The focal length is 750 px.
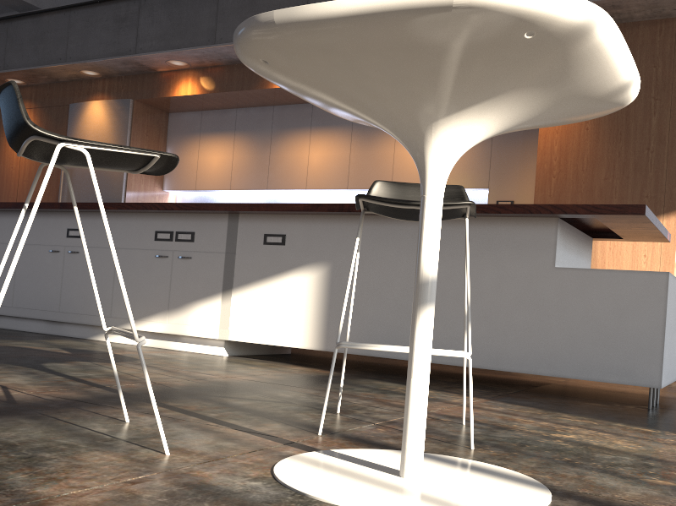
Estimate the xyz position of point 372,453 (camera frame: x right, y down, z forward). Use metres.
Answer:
(0.09, 0.52, 1.92)

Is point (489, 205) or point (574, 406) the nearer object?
point (574, 406)

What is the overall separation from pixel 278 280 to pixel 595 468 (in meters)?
2.85

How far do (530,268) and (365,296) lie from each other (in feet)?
3.14

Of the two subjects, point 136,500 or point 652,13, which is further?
point 652,13

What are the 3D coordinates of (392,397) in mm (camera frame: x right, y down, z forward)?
(236, 629, 3226)

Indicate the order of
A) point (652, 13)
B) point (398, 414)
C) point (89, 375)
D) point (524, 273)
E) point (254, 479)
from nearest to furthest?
point (254, 479)
point (398, 414)
point (89, 375)
point (524, 273)
point (652, 13)

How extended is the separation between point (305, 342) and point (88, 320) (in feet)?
5.97

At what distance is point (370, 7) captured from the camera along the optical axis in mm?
1372

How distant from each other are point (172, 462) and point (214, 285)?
125 inches

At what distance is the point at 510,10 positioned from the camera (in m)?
1.29

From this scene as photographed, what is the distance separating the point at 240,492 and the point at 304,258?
3078mm

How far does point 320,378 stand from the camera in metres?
3.80

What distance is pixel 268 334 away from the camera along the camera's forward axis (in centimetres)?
457

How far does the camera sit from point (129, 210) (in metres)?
5.13

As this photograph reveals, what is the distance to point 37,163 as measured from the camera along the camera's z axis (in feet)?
29.4

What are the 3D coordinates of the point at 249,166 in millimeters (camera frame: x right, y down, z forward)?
(-951, -921, 8112)

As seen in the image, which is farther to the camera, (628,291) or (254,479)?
(628,291)

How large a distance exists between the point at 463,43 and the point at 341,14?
23 centimetres

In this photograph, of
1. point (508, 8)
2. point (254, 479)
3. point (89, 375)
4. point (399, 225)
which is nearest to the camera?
point (508, 8)

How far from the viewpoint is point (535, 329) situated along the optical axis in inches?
149

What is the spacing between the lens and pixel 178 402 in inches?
103

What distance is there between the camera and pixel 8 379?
2886 millimetres
